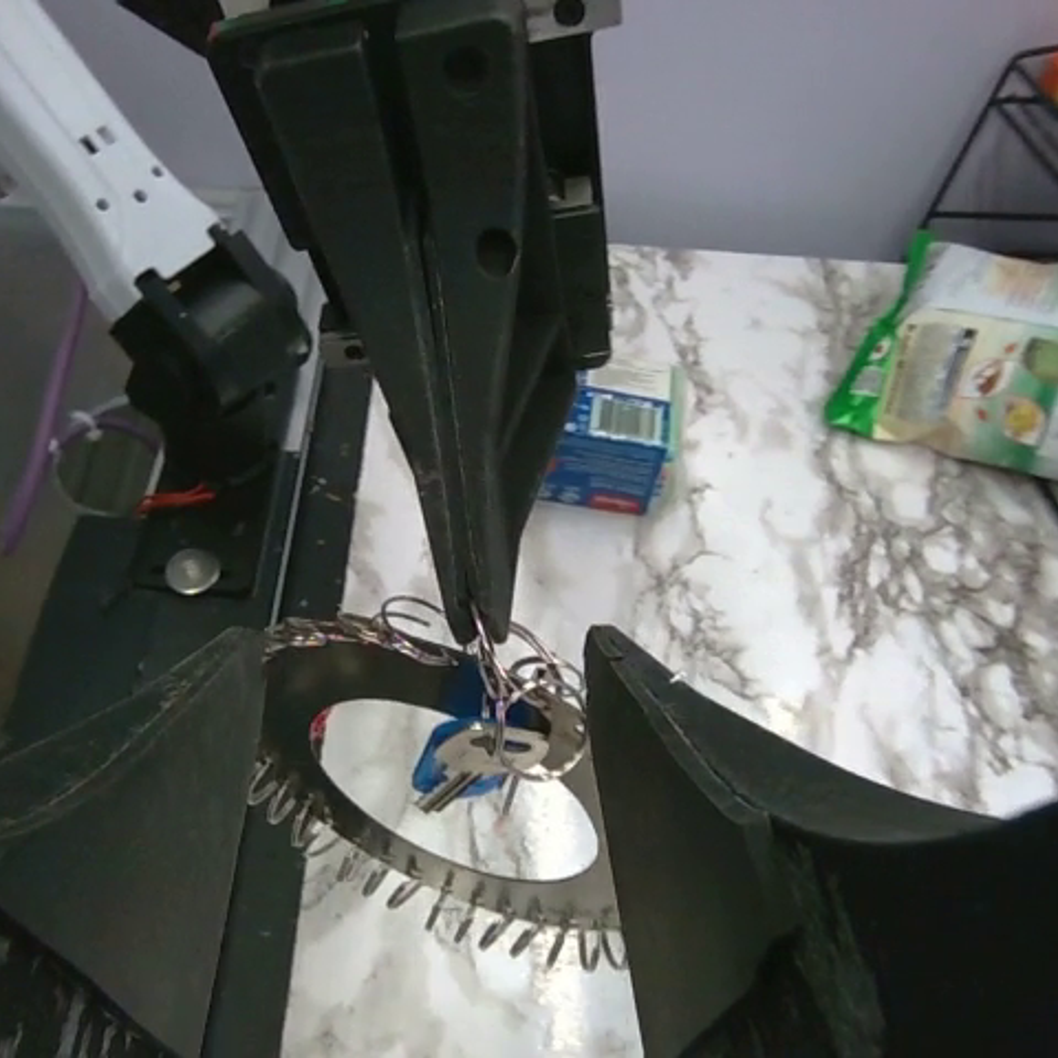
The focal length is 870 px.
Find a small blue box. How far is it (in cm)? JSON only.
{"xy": [613, 457], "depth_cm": 49.4}
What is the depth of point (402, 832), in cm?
41.5
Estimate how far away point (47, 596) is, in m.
0.480
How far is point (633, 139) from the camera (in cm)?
65.3
